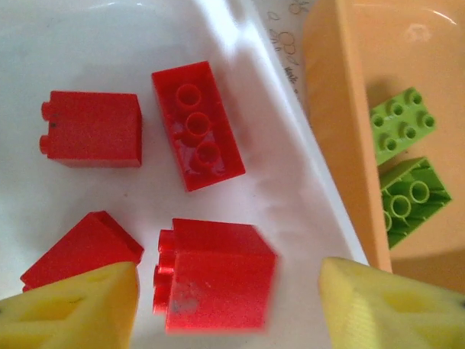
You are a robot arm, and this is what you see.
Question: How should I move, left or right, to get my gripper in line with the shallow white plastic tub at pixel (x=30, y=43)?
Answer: left

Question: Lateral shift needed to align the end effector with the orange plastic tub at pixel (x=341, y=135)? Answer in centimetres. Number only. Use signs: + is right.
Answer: +5.6

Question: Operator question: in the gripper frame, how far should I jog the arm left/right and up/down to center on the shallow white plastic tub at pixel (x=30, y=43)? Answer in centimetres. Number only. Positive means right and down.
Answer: -10.8, -6.2

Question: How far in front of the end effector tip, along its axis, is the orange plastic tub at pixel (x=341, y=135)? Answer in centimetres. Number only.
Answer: 6.7

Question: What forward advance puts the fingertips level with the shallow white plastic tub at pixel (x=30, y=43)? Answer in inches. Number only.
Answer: 4.1

